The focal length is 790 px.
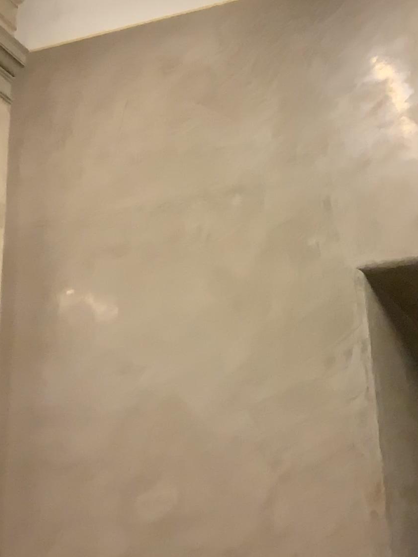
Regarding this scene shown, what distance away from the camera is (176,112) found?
3.89 m

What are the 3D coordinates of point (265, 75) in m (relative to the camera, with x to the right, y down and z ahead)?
(0.27, -0.97, 3.75)

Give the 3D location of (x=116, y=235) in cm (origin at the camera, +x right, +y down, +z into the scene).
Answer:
(-44, -21, 383)

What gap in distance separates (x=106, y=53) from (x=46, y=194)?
0.82 meters

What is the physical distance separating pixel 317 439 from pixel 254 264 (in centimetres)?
81

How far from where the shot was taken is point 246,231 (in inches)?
141

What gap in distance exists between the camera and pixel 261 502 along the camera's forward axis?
3.24 metres

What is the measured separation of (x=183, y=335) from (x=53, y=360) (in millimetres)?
663

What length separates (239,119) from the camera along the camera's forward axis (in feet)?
12.3

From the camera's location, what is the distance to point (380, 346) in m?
3.32

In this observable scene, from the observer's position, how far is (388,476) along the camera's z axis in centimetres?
314

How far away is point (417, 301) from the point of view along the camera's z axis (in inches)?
139

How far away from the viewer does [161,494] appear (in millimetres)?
3416

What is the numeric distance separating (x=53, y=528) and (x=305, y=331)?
1411 mm

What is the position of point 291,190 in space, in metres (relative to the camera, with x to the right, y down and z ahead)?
(0.37, -0.40, 3.55)

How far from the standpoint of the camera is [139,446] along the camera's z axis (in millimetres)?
3513
